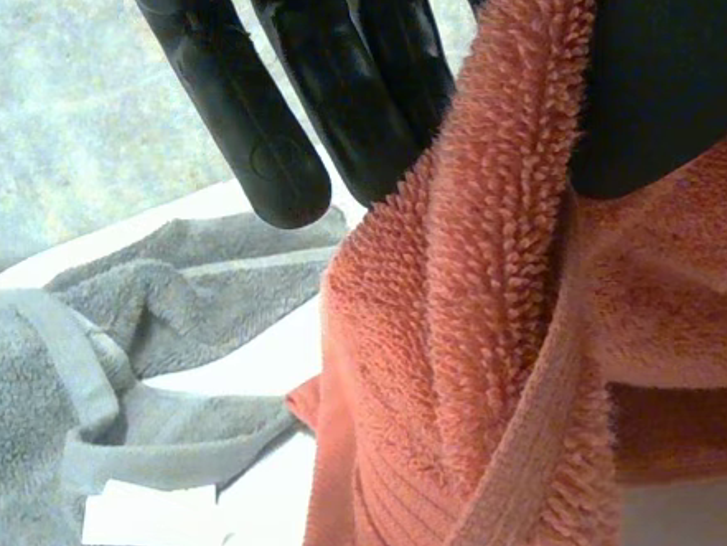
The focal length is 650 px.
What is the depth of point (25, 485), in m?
0.280
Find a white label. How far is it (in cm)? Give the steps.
Pixel: (157, 517)
Edges: (85, 512), (223, 519)
Apparent size = sqrt((223 - 85)**2 + (519 - 512)**2) = 138 px
Actual size ~ 4.8 cm
Distance from the camera = focal length * actual size / apparent size = 650 * 4.8 / 138 = 22.6 cm
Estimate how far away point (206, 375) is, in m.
0.345
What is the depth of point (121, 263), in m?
0.397
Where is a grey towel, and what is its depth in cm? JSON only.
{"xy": [81, 406], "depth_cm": 30.9}
